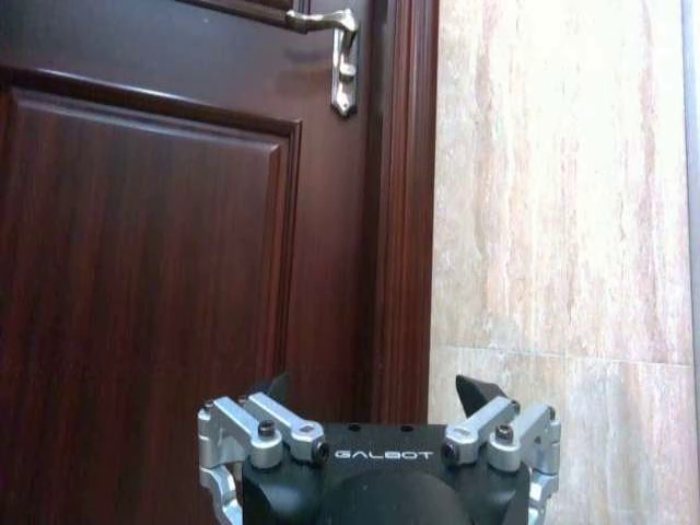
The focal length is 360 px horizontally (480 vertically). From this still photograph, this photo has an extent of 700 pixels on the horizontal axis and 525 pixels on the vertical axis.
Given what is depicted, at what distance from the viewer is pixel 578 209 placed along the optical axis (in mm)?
580

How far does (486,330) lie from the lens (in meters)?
0.525

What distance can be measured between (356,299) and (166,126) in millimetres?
359

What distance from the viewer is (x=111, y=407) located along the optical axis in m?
0.499

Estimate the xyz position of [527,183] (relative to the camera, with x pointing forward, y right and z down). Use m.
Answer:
(0.564, 0.273, -0.102)

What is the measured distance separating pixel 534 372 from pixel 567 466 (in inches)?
4.56

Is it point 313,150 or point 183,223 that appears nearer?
point 183,223

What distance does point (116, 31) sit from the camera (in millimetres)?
544

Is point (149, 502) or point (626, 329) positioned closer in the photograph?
point (149, 502)

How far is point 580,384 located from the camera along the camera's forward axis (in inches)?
21.61

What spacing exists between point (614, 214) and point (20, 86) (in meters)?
0.931

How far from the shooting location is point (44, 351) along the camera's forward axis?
1.596ft

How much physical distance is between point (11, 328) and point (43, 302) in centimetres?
4.3

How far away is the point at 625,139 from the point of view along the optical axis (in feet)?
2.015

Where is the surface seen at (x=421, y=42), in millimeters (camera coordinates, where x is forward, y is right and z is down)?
(525, 97, -251)

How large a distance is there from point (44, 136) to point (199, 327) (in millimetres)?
302

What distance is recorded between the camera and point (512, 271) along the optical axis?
0.543 metres

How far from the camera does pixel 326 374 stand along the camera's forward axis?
1.865 feet

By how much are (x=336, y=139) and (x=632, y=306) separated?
1.754ft

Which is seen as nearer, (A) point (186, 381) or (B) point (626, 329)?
(A) point (186, 381)

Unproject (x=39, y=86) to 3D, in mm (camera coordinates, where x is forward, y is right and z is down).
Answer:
(513, -461, -198)
